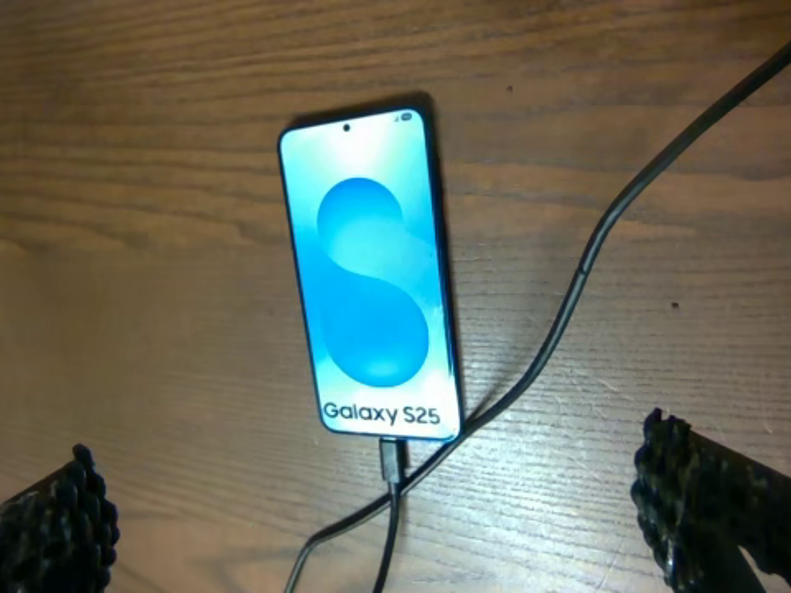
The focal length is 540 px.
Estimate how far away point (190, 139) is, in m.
0.282
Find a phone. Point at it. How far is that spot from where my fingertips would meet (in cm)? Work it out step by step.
Where the fingertips would meet: at (353, 490), depth ≈ 9.5 cm
Phone: at (356, 154), depth ≈ 24.2 cm
Ahead = object depth − fingertip depth = 24.2 − 9.5 = 14.7 cm
Right of the fingertips ≈ 0.1 cm
Down from the fingertips ≈ -9.8 cm
Total distance = √(ahead² + right² + down²) = √(14.7² + 0.1² + (-9.8)²) = 17.7 cm
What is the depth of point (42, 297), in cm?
35.3
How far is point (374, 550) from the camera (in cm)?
30.3
